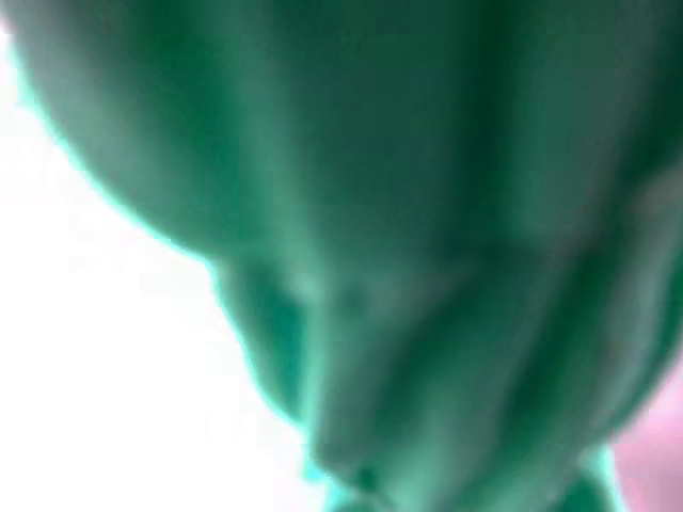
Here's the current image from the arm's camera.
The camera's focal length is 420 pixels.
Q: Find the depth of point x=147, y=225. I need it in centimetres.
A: 7.6 centimetres
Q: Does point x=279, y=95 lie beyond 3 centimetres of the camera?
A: Yes
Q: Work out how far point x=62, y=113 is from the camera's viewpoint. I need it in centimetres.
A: 7.2 centimetres
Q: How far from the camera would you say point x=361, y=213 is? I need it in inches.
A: 2.6 inches
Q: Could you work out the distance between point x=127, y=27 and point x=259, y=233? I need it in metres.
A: 0.036 metres
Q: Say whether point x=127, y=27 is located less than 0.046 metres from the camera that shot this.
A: No
